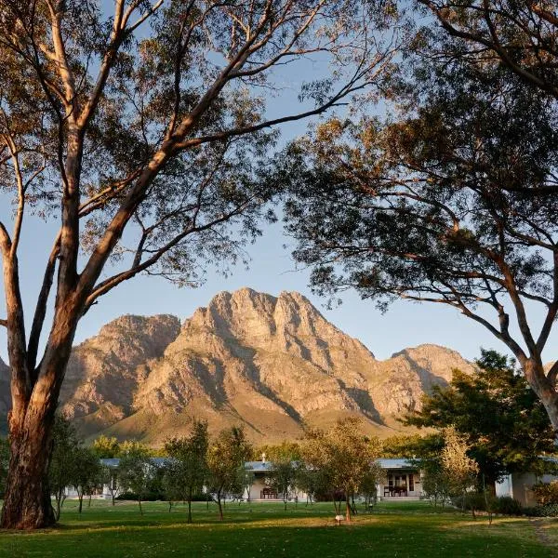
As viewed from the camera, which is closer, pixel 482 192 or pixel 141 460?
pixel 482 192

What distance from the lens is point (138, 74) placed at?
1894 centimetres

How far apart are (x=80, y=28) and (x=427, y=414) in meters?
38.7

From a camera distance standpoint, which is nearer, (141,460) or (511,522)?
(511,522)

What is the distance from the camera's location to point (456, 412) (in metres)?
43.1

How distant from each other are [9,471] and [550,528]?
23.1 meters

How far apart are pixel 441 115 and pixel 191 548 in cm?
1350

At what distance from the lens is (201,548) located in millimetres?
14945

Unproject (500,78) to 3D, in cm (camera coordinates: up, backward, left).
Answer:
(509, -1427, -563)

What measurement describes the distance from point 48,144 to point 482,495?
124ft

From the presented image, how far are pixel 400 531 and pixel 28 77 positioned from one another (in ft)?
71.3

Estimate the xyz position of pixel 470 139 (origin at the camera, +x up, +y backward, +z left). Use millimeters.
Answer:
(3826, -15359, -5224)

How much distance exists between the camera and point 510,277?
15500 millimetres

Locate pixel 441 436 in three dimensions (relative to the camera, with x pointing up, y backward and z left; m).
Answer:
(-12.04, -42.91, -12.39)

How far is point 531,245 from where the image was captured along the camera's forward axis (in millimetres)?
16547

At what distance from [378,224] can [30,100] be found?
1194 cm

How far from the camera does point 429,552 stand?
49.6 ft

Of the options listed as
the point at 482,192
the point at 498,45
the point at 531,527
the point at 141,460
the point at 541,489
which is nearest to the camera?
the point at 498,45

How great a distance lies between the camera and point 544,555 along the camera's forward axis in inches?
569

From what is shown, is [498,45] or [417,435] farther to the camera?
[417,435]

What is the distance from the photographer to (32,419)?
15727mm

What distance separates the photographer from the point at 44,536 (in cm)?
1482

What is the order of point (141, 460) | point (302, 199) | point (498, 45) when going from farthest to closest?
point (141, 460) > point (302, 199) > point (498, 45)
